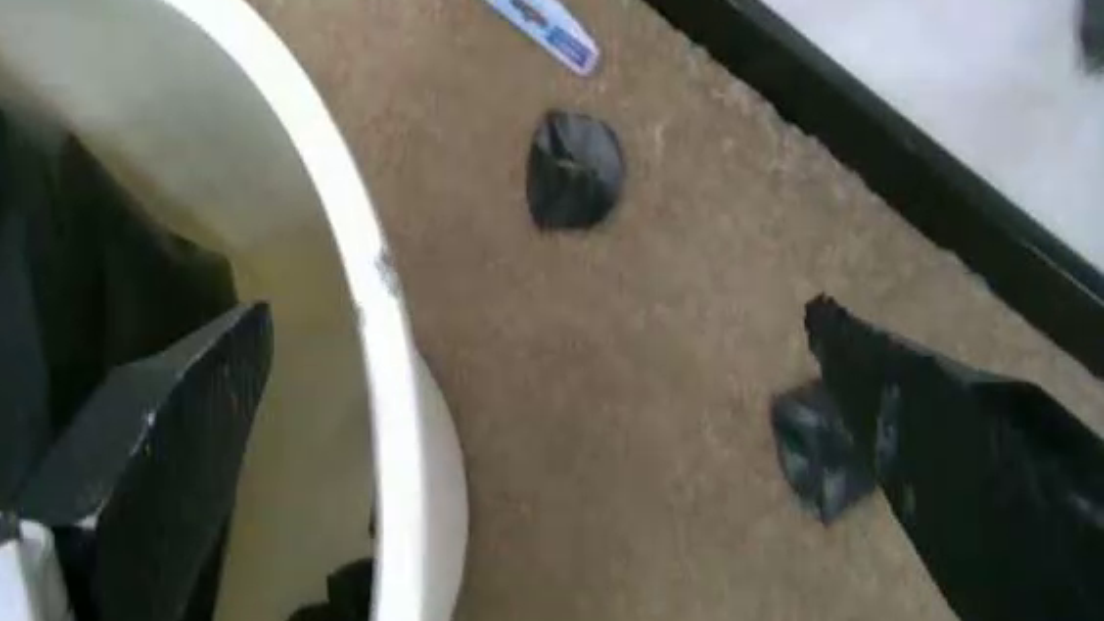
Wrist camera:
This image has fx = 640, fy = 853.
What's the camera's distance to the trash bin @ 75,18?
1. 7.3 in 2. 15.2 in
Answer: 1. 7.3 in
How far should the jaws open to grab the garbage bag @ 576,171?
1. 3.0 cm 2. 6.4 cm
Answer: 2. 6.4 cm
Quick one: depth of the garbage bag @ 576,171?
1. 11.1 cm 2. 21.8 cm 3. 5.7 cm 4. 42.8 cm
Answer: 4. 42.8 cm
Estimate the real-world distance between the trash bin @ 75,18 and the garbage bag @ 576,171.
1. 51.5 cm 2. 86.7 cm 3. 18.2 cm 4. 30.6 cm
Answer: 4. 30.6 cm
